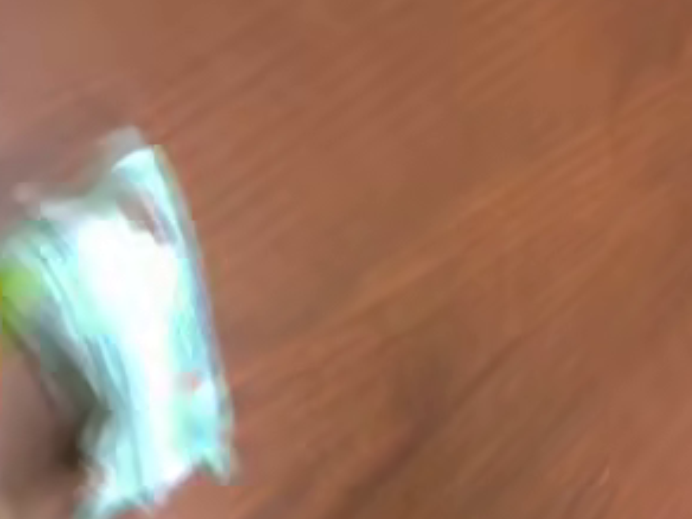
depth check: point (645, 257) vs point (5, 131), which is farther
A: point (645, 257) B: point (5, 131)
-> A
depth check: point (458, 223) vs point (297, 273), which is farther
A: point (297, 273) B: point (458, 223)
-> B
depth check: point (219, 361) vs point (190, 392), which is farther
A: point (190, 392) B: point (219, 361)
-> B
